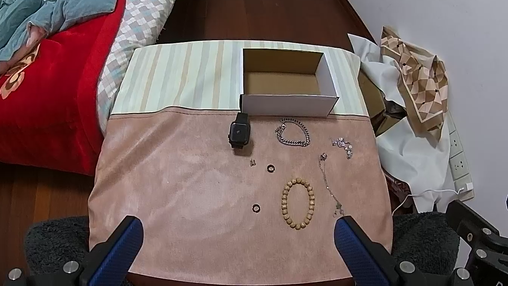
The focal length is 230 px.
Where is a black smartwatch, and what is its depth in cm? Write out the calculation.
Location: (240, 132)
Opposite edges: (237, 148), (242, 112)
Apparent size = sqrt((242 - 237)^2 + (148 - 112)^2) = 36 px
Actual size ≈ 6.5 cm
Depth = focal length * actual size / apparent size = 230 * 6.5 / 36 = 41.5 cm
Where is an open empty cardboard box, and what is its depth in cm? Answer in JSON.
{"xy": [326, 86], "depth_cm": 43.9}
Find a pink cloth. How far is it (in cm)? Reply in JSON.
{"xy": [175, 195], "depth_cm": 39.0}
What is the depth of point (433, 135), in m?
0.638
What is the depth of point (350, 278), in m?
0.327
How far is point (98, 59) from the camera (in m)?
0.459
